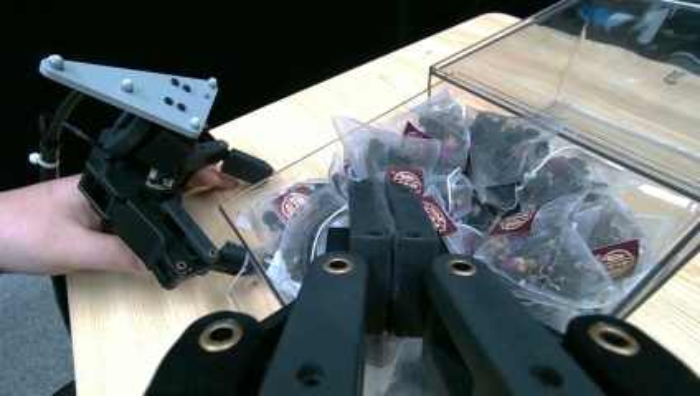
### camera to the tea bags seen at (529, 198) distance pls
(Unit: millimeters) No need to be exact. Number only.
177

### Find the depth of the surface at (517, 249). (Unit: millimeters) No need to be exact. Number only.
142

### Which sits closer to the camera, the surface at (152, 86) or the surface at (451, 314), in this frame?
surface at (451, 314)

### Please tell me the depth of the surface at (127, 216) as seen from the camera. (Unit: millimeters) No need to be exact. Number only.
207

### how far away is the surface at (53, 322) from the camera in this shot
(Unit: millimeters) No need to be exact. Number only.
964

